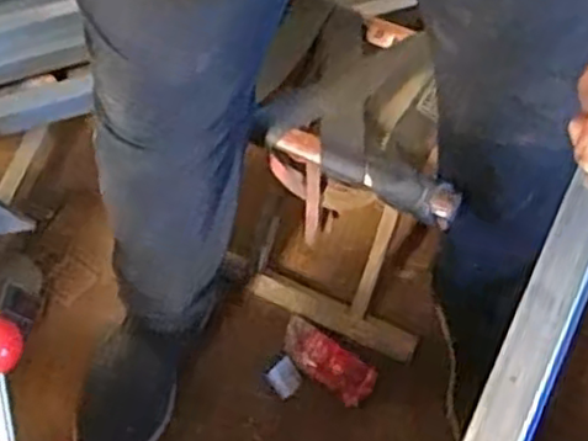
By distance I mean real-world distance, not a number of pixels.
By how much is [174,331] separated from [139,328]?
0.043 metres

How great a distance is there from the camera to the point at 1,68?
1.184 metres

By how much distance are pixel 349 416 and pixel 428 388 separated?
4.04 inches

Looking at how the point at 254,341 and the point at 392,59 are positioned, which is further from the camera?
the point at 254,341

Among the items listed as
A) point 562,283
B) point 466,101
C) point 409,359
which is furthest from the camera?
point 409,359

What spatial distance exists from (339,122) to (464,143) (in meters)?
0.133

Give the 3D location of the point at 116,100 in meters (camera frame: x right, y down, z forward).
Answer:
(-0.149, -0.101, 0.683)

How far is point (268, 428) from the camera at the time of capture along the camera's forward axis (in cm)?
101.1

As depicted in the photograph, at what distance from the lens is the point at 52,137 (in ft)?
3.857

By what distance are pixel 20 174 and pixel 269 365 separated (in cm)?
44.6

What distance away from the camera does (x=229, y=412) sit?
1.017 m

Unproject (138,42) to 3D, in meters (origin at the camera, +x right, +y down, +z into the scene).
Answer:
(-0.124, -0.143, 0.652)

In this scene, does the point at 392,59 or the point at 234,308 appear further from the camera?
the point at 234,308

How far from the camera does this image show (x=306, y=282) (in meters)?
1.117

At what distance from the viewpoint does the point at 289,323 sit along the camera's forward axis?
3.528ft

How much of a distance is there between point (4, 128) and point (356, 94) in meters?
0.543

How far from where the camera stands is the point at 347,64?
3.126ft

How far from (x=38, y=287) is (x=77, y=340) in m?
0.108

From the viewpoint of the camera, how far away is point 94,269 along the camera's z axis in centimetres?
109.3

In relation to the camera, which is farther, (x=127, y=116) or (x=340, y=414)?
(x=340, y=414)

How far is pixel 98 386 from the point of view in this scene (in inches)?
39.30

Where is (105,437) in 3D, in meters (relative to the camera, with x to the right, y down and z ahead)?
(-0.220, 0.253, 0.969)

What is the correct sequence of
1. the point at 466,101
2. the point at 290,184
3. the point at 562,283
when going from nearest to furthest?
the point at 562,283, the point at 466,101, the point at 290,184
